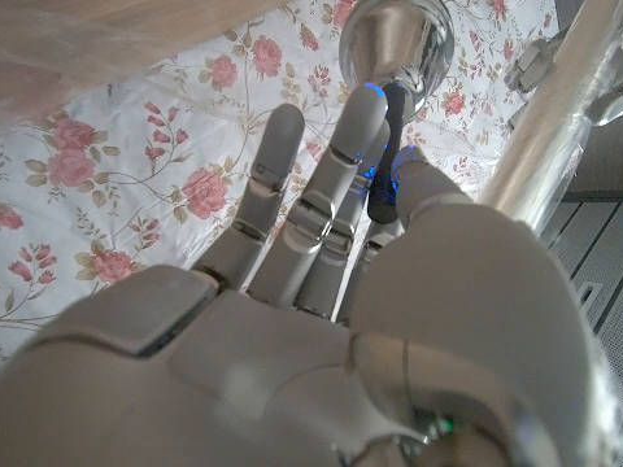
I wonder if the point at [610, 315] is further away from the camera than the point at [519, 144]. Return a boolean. true
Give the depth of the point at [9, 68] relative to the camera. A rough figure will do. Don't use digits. thirty-three centimetres
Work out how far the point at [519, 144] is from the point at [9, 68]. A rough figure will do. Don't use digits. fifty centimetres
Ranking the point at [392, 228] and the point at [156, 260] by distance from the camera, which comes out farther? the point at [156, 260]
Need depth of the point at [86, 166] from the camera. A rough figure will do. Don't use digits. fifty-one centimetres
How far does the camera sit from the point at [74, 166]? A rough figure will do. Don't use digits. fifty centimetres
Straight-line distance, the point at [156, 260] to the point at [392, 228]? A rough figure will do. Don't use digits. fifty-four centimetres
